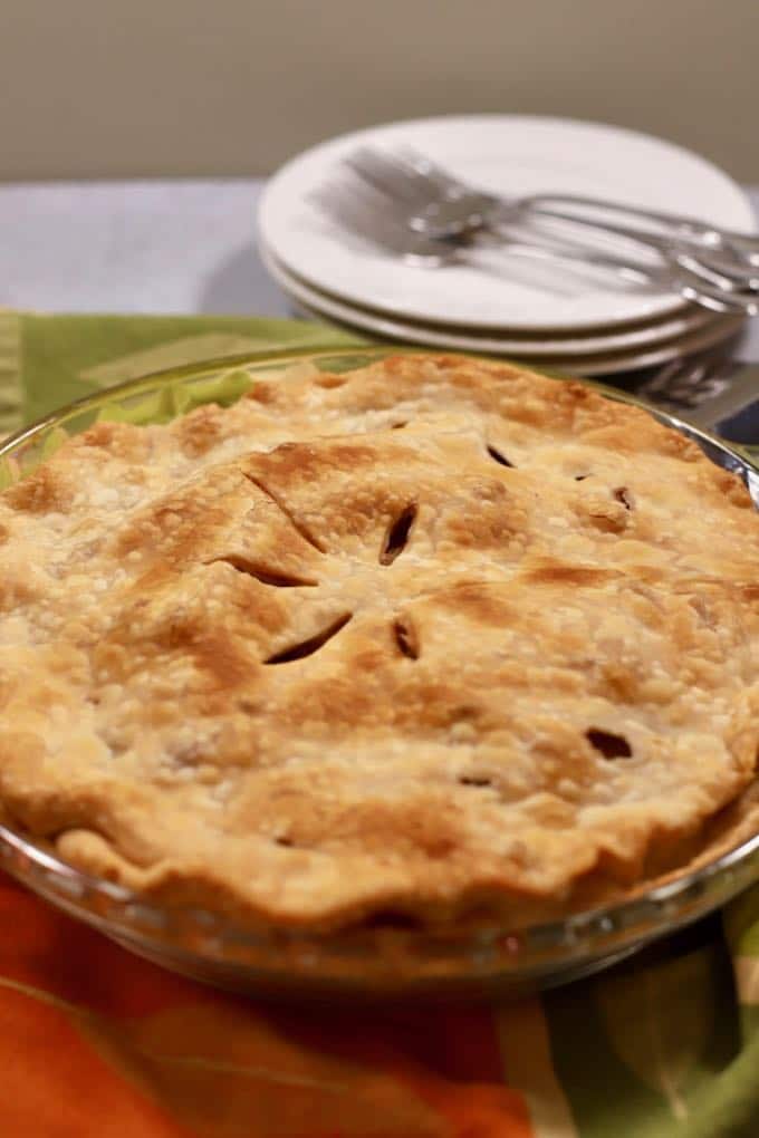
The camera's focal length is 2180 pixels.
[request] From end to end, how long is the white plate at pixel (495, 343), in centimeters? A rough figure will do. Answer in a sentence.
[reply] End to end, the white plate at pixel (495, 343) spans about 18 cm.
[request] Length of the vent slit at pixel (267, 574) (longest side), in centimeters? A rough figure will do. Answer in a sentence.
[reply] The longest visible dimension of the vent slit at pixel (267, 574) is 3 cm.
[request] Give me the range from the camera to the white plate at pixel (495, 343). Measure in centimeters. A rough figure will do. Answer in a sentence.
[reply] The estimated depth of the white plate at pixel (495, 343) from the camera is 83 cm.
[request] Tell me the distance from the camera to the vent slit at pixel (267, 574). Measure in centimeters. A rough figure will do. Answer in a sentence.
[reply] By my estimate, the vent slit at pixel (267, 574) is 64 cm from the camera.
